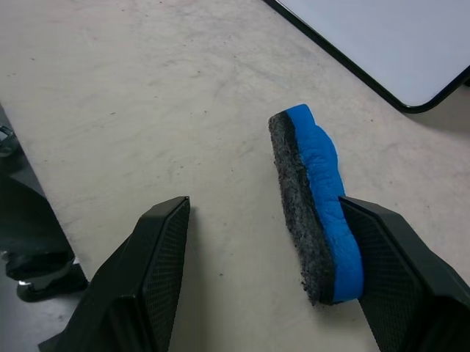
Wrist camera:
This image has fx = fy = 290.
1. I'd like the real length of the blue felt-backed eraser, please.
71 millimetres end to end.
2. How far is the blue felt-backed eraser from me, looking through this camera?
Its depth is about 93 millimetres.
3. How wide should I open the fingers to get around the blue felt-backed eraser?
Somewhere near 19 millimetres.
